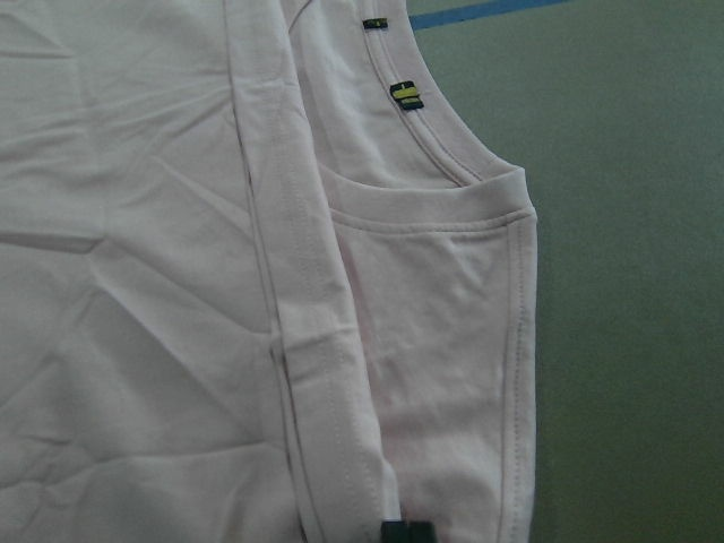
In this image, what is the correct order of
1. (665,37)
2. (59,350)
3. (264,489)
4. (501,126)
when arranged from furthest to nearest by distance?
(665,37)
(501,126)
(59,350)
(264,489)

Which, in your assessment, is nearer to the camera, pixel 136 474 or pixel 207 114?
pixel 136 474

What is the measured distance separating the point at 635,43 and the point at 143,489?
292 mm

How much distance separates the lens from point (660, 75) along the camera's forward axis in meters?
0.250

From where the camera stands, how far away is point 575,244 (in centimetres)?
21.2

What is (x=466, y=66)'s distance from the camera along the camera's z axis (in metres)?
0.255

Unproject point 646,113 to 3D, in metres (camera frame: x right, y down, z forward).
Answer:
(0.130, -0.072, 0.240)

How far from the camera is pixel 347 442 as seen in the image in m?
0.174

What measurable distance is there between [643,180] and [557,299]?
0.071m

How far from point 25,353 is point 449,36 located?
0.237 meters

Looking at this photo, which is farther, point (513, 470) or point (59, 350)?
point (59, 350)

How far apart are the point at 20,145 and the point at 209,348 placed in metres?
0.139

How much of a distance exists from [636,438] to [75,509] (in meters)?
0.191

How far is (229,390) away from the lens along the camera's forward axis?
0.189 m

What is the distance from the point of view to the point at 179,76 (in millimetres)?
254

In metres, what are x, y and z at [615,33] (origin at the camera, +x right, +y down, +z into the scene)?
(0.127, -0.119, 0.262)

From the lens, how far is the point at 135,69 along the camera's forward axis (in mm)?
257

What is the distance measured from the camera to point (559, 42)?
0.855ft

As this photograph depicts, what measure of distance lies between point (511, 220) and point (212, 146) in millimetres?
135

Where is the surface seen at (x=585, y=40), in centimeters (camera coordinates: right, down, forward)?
(11.1, -11.5, 26.1)

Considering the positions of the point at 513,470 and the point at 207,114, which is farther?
the point at 207,114

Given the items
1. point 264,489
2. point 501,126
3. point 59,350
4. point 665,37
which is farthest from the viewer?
point 665,37

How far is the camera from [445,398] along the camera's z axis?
18.6 centimetres
